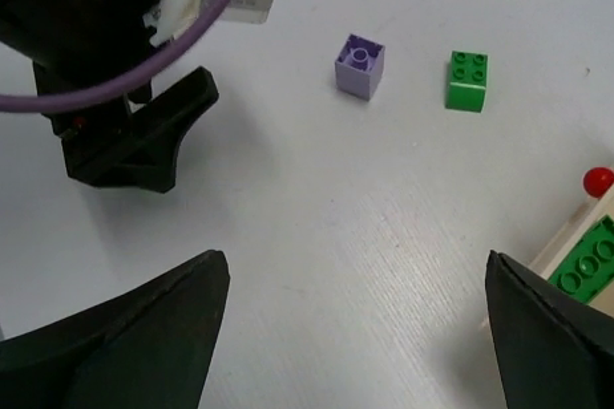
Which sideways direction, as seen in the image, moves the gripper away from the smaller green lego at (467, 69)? Left
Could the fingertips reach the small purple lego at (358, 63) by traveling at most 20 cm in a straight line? No
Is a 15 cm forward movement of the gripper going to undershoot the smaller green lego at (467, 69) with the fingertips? Yes
